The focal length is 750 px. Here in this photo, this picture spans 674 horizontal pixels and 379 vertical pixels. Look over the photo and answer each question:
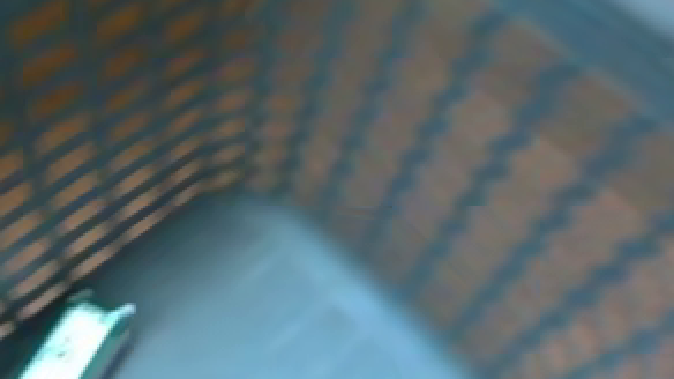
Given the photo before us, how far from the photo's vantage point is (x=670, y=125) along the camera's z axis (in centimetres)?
29.1

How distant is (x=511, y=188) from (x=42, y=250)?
0.233 meters

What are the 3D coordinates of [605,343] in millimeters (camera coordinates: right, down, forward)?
(119, 69, 353)

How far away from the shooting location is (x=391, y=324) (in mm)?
462

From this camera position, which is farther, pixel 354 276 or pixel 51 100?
pixel 354 276

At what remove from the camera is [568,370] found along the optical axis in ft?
1.237

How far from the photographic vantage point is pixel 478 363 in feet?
1.428

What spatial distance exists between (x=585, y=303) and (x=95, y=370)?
254mm

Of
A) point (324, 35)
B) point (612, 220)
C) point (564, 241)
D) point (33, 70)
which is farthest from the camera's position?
point (324, 35)

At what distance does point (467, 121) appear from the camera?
35.3cm

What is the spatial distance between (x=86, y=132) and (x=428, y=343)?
236 mm

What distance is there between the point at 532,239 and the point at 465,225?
37mm

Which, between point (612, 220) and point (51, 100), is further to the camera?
point (612, 220)

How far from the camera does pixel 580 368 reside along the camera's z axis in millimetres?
370

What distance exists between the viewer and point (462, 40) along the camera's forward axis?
330 mm

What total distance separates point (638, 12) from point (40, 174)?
0.255 metres

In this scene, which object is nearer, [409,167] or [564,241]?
[564,241]

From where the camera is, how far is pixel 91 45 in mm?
307

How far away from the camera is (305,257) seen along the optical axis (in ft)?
1.568

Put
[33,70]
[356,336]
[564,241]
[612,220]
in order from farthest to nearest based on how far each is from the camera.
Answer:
[356,336] → [564,241] → [612,220] → [33,70]

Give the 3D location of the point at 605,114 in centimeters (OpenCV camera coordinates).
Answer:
(10.4, -3.0, 30.7)

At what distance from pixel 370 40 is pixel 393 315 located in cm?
17.9

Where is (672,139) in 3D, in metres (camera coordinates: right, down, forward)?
(0.123, -0.019, 0.293)
